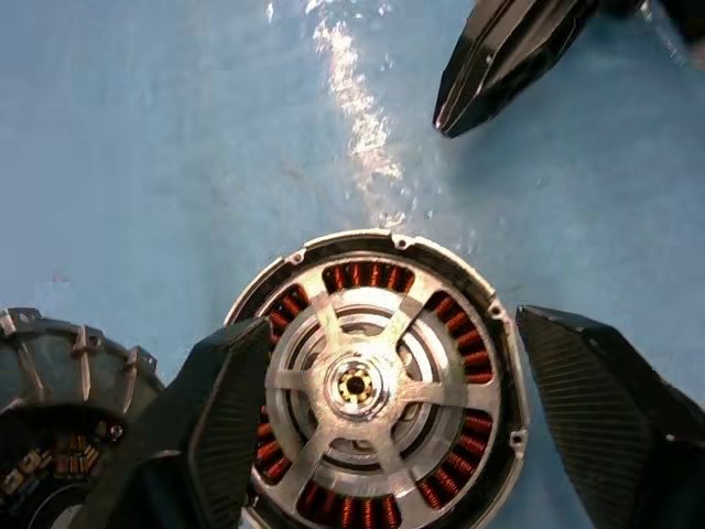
Prompt: Q: distance between the spot at pixel (x=334, y=146) and the housing at (x=380, y=385) in millimeters?
Response: 101 millimeters

Prompt: Need the farther of the housing at (x=380, y=385) and the spot at pixel (x=307, y=138) from the camera.
Response: the spot at pixel (x=307, y=138)

Prompt: Estimate the true distance between the spot at pixel (x=620, y=62) and the spot at pixel (x=313, y=319). Measure in millimeters.
Response: 150 millimeters

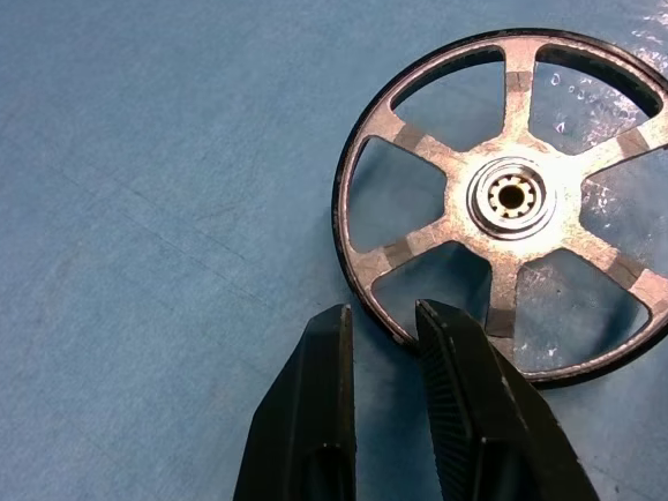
Prompt: Q: distance between the spoked rotor at (x=524, y=201) and the spot at pixel (x=169, y=306) in millimeters?
Response: 97 millimeters

Prompt: Need the farther of the spot at pixel (x=667, y=389) and the spot at pixel (x=169, y=306) from the camera.
Response: the spot at pixel (x=169, y=306)

Prompt: Estimate the true distance between the spot at pixel (x=134, y=299) and the spot at pixel (x=35, y=206). Measure in millimeters.
Response: 50 millimeters

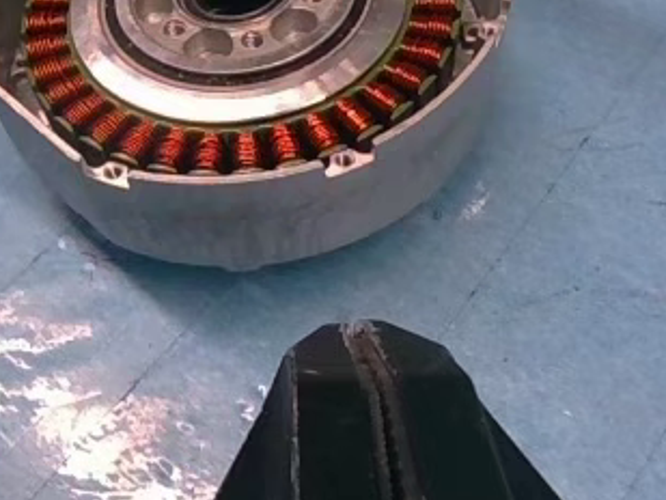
Prompt: Q: distance between the motor housing at (x=233, y=52) and the spot at pixel (x=48, y=167) in millimeters?
Response: 38 millimeters

Prompt: Estimate the true distance between the spot at pixel (x=85, y=373) and the spot at pixel (x=304, y=406). Measure in millimeters.
Response: 86 millimeters

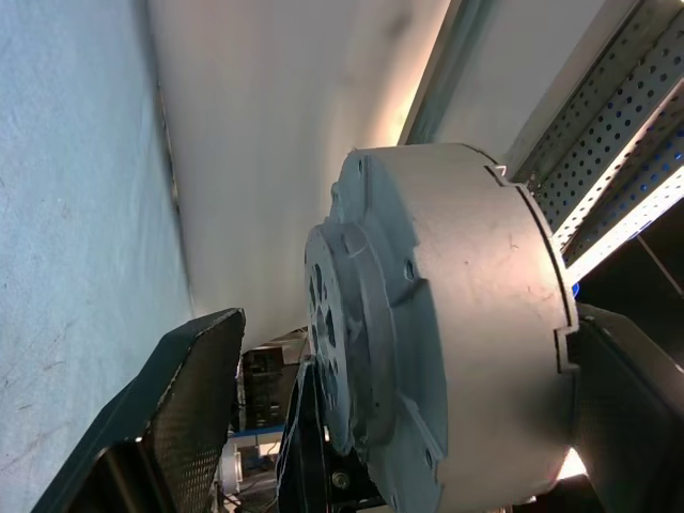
Prompt: Q: distance between the grey housing at (x=449, y=332) and the spot at pixel (x=168, y=450) in millimeters?
Response: 52 millimeters

Prompt: Estimate the true distance between the spot at pixel (x=602, y=172) and the spot at pixel (x=658, y=31). Measure in millimeters.
Response: 199 millimeters

